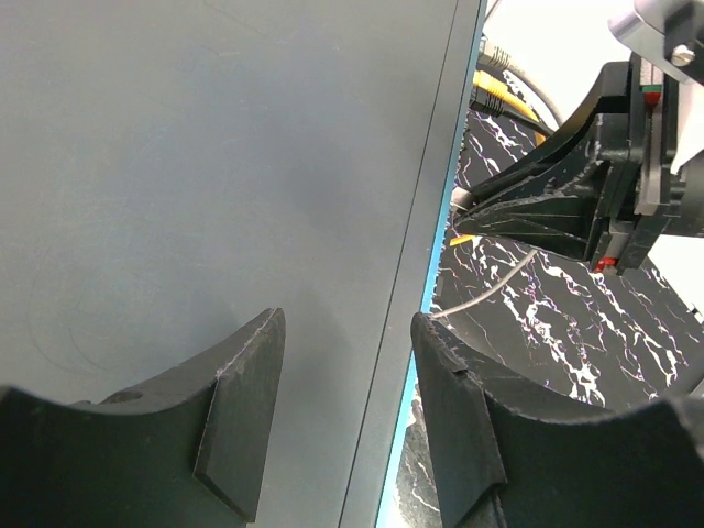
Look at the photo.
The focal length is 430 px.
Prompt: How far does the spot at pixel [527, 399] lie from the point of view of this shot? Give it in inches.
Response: 3.0 inches

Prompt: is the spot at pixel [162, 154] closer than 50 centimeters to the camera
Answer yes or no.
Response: yes

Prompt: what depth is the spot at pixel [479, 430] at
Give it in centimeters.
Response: 7.6 centimeters

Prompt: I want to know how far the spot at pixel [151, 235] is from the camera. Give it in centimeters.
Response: 19.5 centimeters

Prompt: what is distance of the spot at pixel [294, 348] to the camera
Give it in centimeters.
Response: 19.6 centimeters

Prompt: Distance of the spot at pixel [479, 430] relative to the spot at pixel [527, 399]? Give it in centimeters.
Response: 1.0 centimeters

